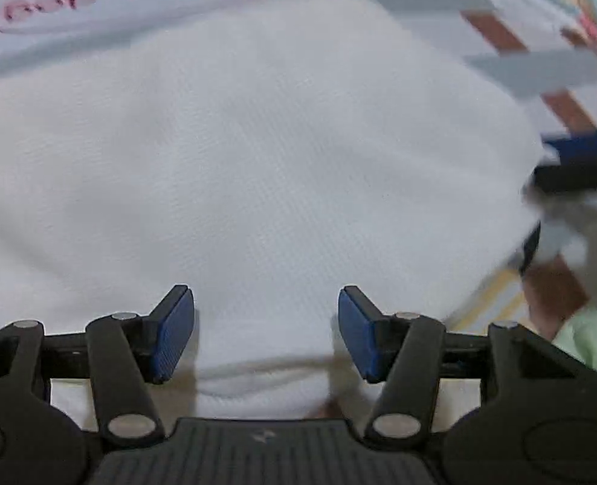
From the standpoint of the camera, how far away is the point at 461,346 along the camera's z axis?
95mm

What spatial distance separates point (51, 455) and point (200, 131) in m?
0.15

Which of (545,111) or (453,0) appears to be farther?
(453,0)

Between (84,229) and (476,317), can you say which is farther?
(476,317)

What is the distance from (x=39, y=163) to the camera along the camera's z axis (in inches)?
6.52

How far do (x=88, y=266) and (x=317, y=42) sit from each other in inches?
6.13

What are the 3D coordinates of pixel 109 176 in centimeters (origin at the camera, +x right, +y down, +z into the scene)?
(-7.7, -2.6, 17.2)

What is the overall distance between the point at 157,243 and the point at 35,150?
0.07m

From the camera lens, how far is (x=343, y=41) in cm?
22.0

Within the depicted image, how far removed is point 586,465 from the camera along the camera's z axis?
0.05m

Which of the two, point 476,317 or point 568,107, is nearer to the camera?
point 476,317

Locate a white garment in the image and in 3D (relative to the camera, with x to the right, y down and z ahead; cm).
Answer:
(232, 156), at (-2.7, -3.6, 18.5)

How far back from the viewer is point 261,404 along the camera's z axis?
160mm

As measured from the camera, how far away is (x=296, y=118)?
0.642 feet

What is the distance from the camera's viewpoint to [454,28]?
417mm

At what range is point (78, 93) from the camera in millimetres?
181

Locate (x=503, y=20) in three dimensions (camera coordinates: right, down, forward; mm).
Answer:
(257, -260, 462)

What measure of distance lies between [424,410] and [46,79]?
208 mm
